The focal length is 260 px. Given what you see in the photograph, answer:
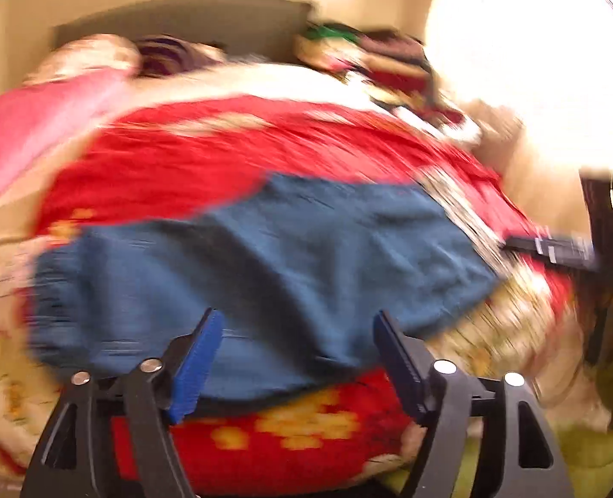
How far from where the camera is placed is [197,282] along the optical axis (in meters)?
0.19

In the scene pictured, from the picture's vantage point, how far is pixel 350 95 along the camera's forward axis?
3.040 ft

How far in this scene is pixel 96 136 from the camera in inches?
14.14

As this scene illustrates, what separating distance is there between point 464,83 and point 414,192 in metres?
1.77

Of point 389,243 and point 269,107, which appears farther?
point 269,107

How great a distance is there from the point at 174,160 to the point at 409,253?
1.044ft

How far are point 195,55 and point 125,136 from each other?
1.22 metres

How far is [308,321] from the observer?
7.43 inches

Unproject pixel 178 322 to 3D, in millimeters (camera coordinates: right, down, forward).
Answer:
(-82, 47, 151)

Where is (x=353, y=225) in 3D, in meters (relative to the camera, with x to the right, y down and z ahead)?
(0.049, -0.025, 0.272)

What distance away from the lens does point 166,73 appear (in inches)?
40.38

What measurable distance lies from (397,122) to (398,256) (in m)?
0.53

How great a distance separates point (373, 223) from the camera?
0.920 feet

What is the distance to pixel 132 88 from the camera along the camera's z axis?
32.33 inches

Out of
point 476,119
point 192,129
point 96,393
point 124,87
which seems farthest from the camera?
point 476,119

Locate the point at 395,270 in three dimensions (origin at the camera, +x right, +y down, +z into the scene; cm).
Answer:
(8.4, 2.1, 24.0)

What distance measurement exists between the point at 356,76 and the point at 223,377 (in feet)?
5.88

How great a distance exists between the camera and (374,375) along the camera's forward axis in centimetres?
17.9

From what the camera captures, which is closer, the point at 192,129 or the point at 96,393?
the point at 96,393

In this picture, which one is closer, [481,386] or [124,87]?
[481,386]

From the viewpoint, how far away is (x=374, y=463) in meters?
0.14

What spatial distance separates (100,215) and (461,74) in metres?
2.08

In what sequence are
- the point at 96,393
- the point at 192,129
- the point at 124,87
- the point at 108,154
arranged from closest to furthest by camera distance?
the point at 96,393, the point at 108,154, the point at 192,129, the point at 124,87
